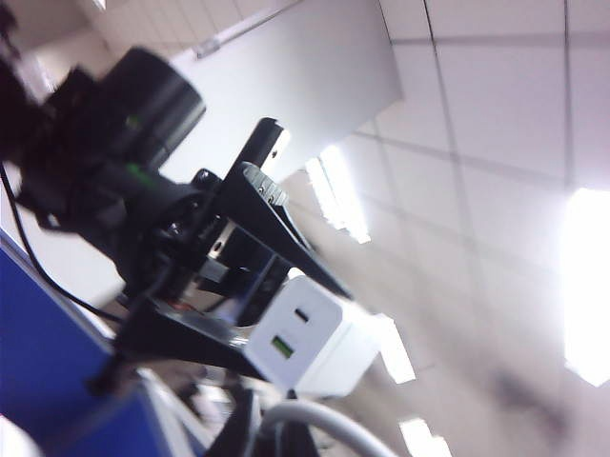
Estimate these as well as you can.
**Question:** How far back is the surface at <545, 47> relative to the charger block near <323, 358>, as seen by the camera?
1) 2.19 m
2) 7.36 m
3) 4.02 m
4) 1.20 m
**Answer:** 4)

**Question:** How far back is the surface at <421, 221> relative to the surface at <525, 146>, as seen by the camera?
1) 0.87 m
2) 0.42 m
3) 3.83 m
4) 1.83 m
**Answer:** 1)

**Question:** How far back is the surface at <274, 71> relative to the surface at <538, 26>, as seen by the camera?
1) 0.42 m
2) 0.29 m
**Answer:** 1)

**Question:** How far back is the surface at <555, 239> relative to the surface at <310, 354>, as seen by the camera?
1) 12.61 m
2) 6.36 m
3) 3.21 m
4) 1.62 m
**Answer:** 4)

**Question:** What distance is there between the charger block near <323, 358> and the surface at <525, 146>?
1) 1.73 m
2) 1.09 m
**Answer:** 1)

